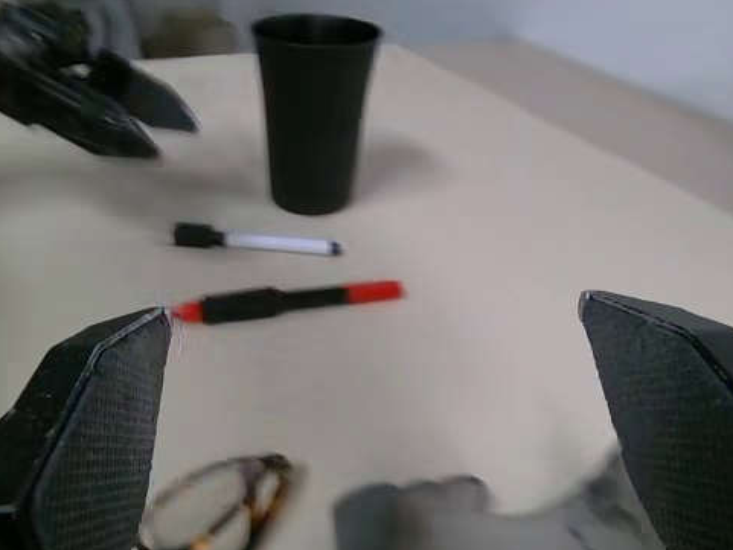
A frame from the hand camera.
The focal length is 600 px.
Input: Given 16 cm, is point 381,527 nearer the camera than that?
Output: no
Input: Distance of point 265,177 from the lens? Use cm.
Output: approx. 45.4 cm
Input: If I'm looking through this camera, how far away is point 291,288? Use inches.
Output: approx. 13.4 in
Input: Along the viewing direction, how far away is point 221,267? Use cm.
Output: approx. 35.3 cm
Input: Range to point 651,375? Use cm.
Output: approx. 8.5 cm
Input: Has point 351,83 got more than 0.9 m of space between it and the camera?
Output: no
